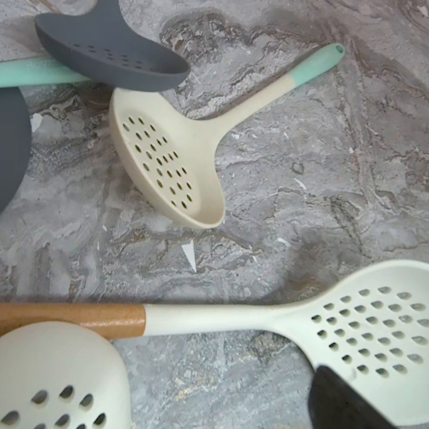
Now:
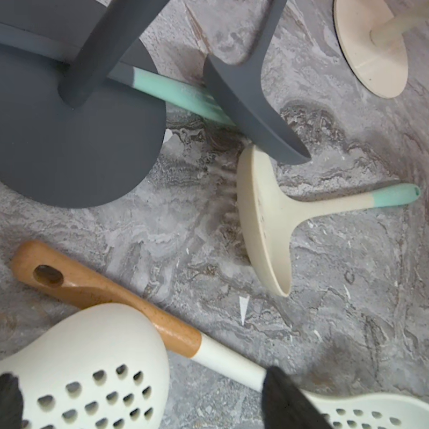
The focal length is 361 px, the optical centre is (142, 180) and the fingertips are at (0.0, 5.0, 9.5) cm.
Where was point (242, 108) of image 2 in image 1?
[85, 58]
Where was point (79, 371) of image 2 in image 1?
out of view
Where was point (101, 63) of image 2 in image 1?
out of view
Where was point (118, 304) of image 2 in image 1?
[25, 327]
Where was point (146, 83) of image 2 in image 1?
out of view
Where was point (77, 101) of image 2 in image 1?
out of view
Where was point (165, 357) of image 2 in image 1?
[111, 350]
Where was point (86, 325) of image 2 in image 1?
out of view
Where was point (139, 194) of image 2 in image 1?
[26, 196]
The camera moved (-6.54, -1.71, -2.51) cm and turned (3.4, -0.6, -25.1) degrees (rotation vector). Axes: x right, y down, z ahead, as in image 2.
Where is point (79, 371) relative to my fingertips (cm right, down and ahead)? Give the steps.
Match in image 1: out of view, so can't triangulate
Depth by eye ≈ 16.1 cm
Right of the camera ≈ -2.8 cm
Down from the camera ≈ 8.0 cm
Offset = (right, down, depth) - fingertips = (-2.8, 8.0, 16.1) - (0.0, 5.0, 9.5) = (-2.8, 3.0, 6.6) cm
Between the fingers? no
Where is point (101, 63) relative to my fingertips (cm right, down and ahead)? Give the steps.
Match in image 1: out of view, so can't triangulate
Depth by eye ≈ 18.5 cm
Right of the camera ≈ -2.1 cm
Down from the camera ≈ -5.6 cm
Offset = (right, down, depth) - fingertips = (-2.1, -5.6, 18.5) - (0.0, 5.0, 9.5) = (-2.1, -10.6, 9.0) cm
Between the fingers? no
